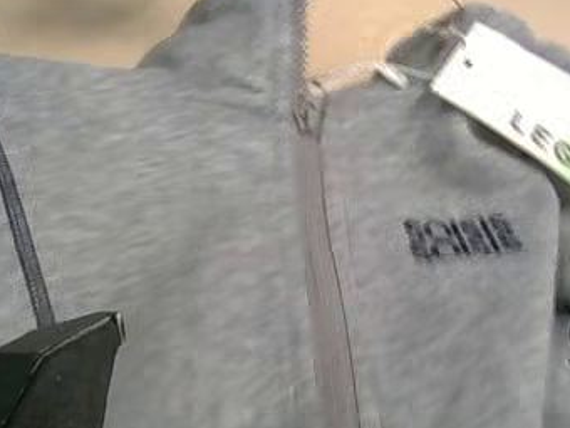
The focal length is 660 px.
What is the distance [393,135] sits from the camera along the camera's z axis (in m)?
0.279

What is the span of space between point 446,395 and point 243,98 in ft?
0.476

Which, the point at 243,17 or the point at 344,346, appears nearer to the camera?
the point at 344,346

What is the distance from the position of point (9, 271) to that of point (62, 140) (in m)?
0.057

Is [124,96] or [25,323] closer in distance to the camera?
[25,323]

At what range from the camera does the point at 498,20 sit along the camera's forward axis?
300mm

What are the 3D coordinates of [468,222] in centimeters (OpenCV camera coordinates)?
(6.8, 0.3, 24.4)

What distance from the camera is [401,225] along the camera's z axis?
0.243 metres

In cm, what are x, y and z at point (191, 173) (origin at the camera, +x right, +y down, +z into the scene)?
(-3.4, -1.4, 24.5)

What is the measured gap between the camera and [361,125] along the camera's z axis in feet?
0.935

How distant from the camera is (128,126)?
251 millimetres

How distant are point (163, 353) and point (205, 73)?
127 mm

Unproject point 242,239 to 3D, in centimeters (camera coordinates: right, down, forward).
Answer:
(-1.5, 0.9, 23.0)

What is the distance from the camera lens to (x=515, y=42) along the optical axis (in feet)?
0.940

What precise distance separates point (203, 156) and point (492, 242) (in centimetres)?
11.0

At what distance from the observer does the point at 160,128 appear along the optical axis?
0.254 metres

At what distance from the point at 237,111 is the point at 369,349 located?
116 millimetres

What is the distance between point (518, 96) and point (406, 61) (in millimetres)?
61

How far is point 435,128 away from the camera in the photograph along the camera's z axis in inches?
10.96

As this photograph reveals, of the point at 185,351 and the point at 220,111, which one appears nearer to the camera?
the point at 185,351

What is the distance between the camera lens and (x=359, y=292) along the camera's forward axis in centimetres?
21.8
